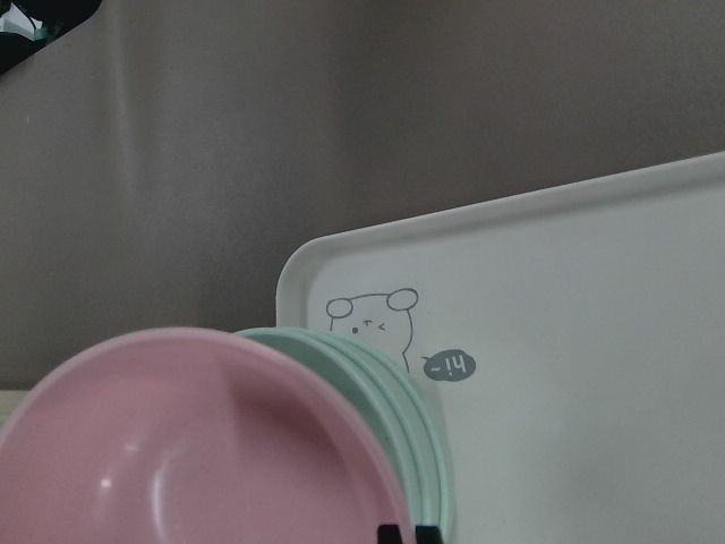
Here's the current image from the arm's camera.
distance from camera to the pink bowl seen at column 193, row 453?
20.0 cm
camera to the green bowls seen at column 398, row 385 distance pls
21.8 cm
How much distance separates the camera from the spot at column 431, row 456?
20.5 cm
Need depth of the spot at column 373, row 360 from the camera.
22.2 cm
Which one's further back, the spot at column 684, row 468 or the spot at column 491, row 300?
The spot at column 491, row 300
